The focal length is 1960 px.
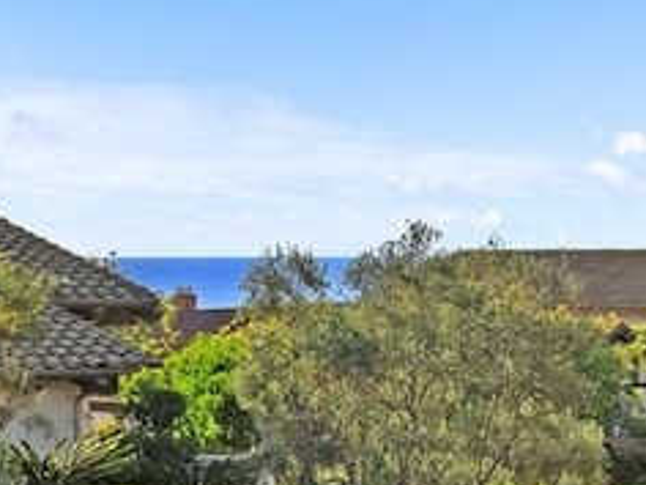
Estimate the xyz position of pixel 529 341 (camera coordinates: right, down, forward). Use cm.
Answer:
(222, 106, 2119)

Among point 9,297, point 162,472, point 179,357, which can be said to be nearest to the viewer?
point 9,297

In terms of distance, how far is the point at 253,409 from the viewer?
21024 millimetres

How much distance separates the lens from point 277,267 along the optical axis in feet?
71.4

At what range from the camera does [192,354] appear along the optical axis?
25.7 metres

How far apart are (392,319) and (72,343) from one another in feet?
11.3

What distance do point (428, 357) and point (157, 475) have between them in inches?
129

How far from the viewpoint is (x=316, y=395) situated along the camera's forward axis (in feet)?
68.3

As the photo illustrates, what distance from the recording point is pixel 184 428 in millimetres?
24240

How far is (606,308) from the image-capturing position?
246ft

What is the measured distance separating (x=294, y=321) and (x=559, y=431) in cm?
318

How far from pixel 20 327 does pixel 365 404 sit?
25.3 feet

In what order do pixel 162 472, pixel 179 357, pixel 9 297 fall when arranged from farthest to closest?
pixel 179 357
pixel 162 472
pixel 9 297

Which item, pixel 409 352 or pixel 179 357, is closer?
pixel 409 352

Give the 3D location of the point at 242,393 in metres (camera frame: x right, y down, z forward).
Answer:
(-0.88, 1.63, 21.27)

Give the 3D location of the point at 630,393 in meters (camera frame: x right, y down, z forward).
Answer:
(6.23, 3.05, 39.97)

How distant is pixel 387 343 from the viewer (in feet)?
68.0

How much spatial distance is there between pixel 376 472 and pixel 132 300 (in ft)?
16.6

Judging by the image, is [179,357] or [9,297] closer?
[9,297]

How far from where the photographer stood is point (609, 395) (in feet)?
78.8

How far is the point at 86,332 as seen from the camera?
21.2 metres

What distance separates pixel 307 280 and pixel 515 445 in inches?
115

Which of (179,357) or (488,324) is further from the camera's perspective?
(179,357)
